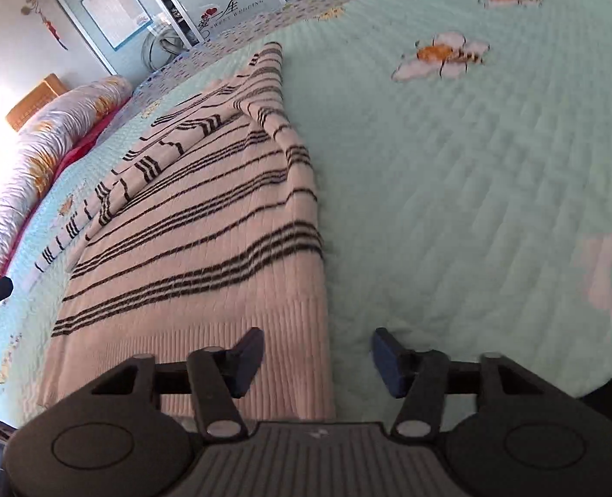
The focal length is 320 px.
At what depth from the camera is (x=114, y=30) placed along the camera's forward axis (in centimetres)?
175.5

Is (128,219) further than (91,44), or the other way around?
(91,44)

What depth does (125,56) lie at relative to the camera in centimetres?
195.8

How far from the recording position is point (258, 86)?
384 millimetres

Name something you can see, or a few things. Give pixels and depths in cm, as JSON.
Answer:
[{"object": "ribbed hem", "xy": [251, 318], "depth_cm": 18.5}]

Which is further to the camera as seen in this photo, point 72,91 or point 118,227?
point 72,91

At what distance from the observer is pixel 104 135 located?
3.592 feet

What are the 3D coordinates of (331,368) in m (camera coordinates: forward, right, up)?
(0.151, 0.012, -0.059)

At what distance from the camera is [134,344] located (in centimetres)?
21.8

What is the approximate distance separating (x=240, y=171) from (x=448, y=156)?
185 mm

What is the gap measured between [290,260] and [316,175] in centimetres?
8.8

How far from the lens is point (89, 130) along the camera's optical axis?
116.2 centimetres

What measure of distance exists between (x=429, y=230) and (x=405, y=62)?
0.25m

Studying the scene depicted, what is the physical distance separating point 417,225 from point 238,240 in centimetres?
12.7

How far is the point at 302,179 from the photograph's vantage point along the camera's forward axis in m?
0.23

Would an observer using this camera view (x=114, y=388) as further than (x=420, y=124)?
No

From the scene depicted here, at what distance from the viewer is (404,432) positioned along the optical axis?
2.09 inches

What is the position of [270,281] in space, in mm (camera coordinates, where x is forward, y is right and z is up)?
(191, -21, -19)
